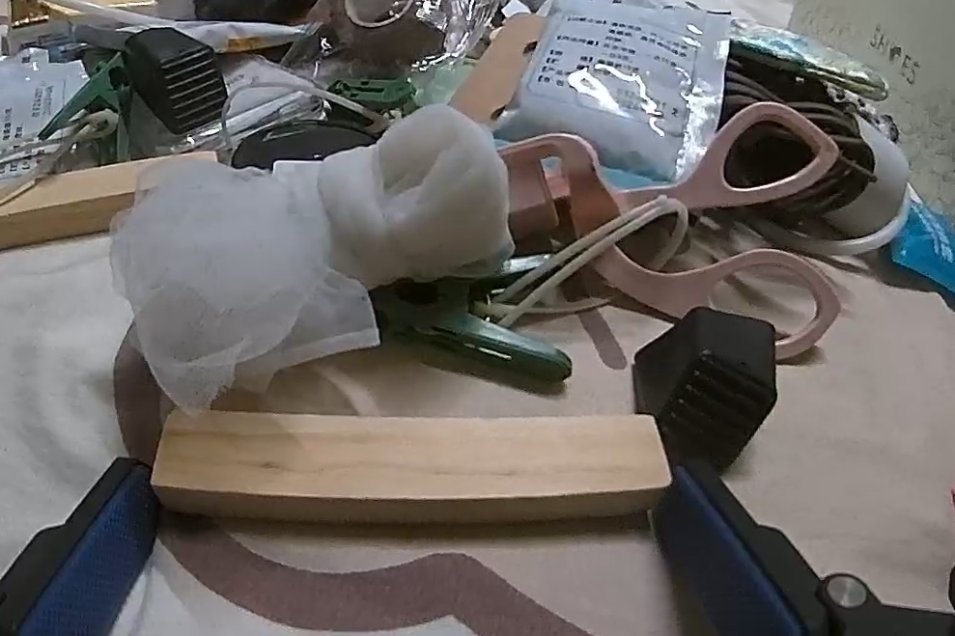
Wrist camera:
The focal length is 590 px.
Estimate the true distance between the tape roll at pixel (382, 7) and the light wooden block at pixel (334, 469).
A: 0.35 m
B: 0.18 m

B: 0.18 m

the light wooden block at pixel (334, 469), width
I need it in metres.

0.02 m

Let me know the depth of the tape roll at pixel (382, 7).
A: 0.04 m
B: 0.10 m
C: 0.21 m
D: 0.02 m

C: 0.21 m

